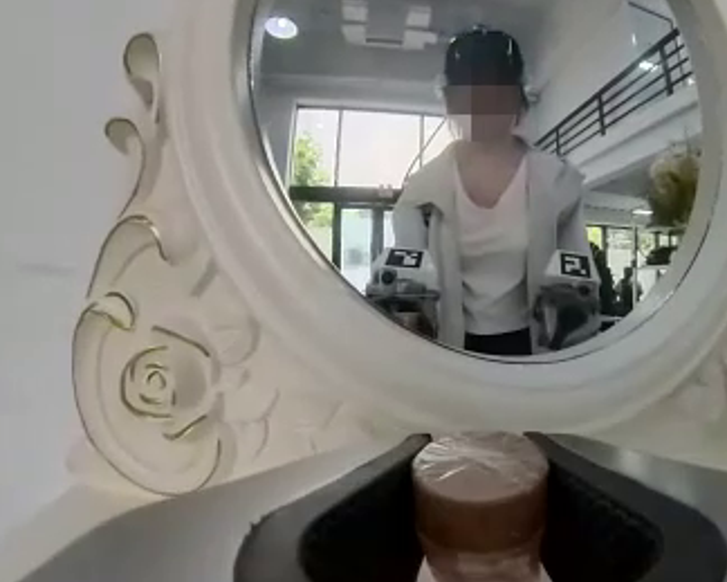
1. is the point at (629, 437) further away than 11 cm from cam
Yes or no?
Yes
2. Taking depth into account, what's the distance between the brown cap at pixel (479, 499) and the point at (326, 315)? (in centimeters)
About 14.2 cm
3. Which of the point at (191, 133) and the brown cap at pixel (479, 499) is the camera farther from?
The point at (191, 133)
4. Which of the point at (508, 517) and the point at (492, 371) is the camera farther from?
The point at (492, 371)
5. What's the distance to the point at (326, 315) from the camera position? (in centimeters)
About 20.2 cm
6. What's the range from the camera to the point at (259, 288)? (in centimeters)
About 20.2 cm
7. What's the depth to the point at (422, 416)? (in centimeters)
About 19.8 cm
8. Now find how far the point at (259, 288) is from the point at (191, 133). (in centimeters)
About 10.1 cm
